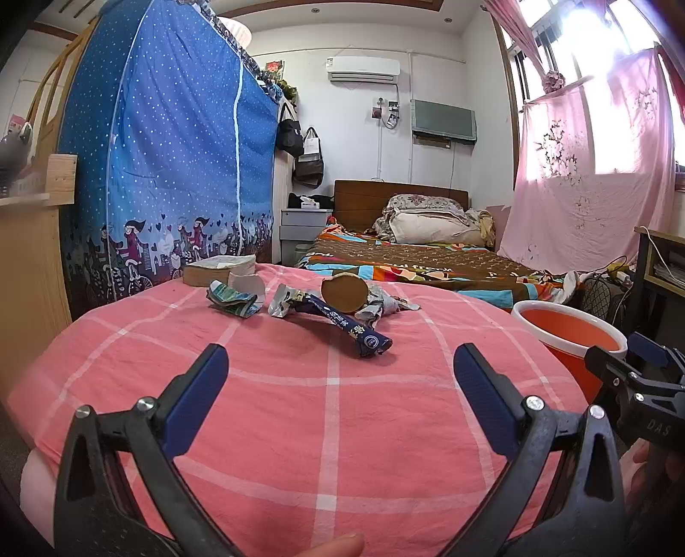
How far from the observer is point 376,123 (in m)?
2.444

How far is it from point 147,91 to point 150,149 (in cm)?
20.3

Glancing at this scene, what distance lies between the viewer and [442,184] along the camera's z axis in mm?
2528

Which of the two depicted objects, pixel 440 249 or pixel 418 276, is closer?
pixel 418 276

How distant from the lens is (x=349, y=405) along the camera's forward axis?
0.162 metres

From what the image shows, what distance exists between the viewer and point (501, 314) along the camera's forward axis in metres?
0.339

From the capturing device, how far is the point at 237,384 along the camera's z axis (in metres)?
0.176

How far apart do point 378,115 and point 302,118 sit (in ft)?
2.673

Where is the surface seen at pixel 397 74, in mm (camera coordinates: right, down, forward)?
(636, -2087, 2128)

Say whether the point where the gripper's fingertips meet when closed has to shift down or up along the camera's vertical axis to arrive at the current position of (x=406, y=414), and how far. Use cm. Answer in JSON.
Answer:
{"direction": "down", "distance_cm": 6.0}

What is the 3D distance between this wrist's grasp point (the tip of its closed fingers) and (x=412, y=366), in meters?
0.104

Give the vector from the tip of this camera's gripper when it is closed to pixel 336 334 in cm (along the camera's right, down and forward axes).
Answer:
(0.0, 2.5, 12.5)

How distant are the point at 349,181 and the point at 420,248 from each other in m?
1.160

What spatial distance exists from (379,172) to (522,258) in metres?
1.673

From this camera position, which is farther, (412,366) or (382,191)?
(382,191)

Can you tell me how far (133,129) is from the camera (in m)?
0.515

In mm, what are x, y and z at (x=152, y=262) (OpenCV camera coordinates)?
(-592, -35, 694)

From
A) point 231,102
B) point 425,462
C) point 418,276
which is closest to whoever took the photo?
point 425,462

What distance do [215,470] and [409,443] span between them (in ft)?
0.367

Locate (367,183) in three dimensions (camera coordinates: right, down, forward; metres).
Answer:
(0.301, -0.895, 2.509)

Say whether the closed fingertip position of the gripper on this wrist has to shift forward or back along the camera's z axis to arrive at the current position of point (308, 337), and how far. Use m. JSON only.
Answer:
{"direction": "forward", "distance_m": 0.118}

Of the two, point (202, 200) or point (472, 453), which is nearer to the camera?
point (472, 453)

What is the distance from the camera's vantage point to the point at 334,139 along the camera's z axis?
2.529 meters

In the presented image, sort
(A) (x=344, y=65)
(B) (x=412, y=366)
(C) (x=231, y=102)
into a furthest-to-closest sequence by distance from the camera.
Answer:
(A) (x=344, y=65) > (C) (x=231, y=102) > (B) (x=412, y=366)

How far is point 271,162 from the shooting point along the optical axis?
1.816 meters

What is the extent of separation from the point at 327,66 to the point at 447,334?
300.0 centimetres

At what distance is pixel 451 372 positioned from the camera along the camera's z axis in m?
0.200
